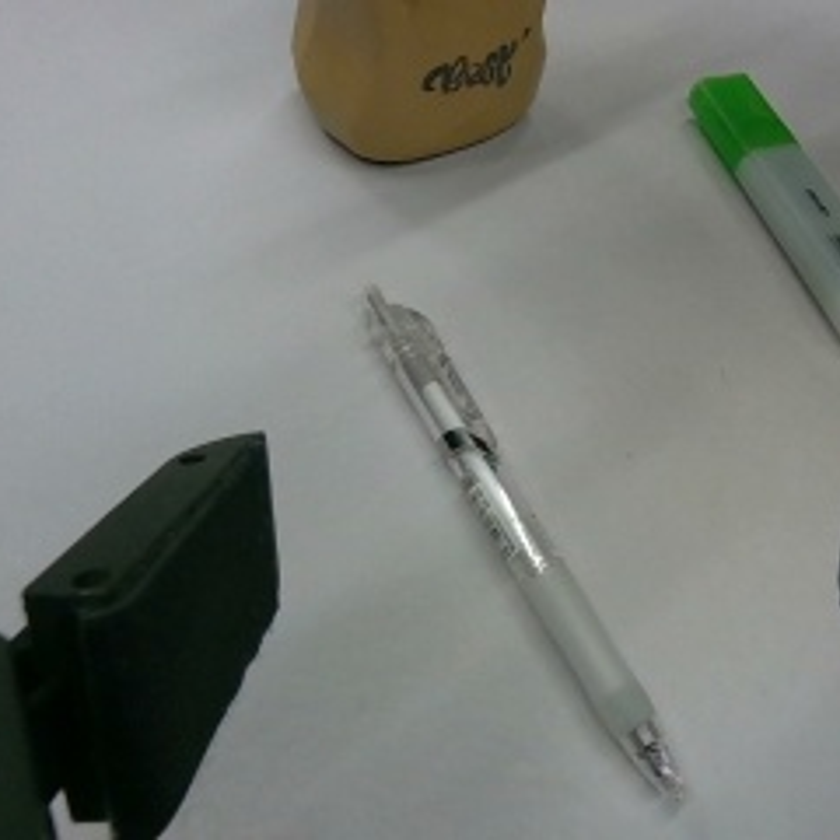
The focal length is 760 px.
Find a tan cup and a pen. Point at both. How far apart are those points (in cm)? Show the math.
Tan cup: at (421, 68), depth ≈ 22.1 cm
Pen: at (404, 334), depth ≈ 20.7 cm
Offset in the image plane ≈ 8.0 cm
Depth offset = 22.1 - 20.7 = 1.4 cm
Straight-line distance = √(offset in the image plane² + depth offset²) = √(8.0² + 1.4²) = 8.1 cm
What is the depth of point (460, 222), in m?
0.24
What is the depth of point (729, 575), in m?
0.19
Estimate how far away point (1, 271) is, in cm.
21.2
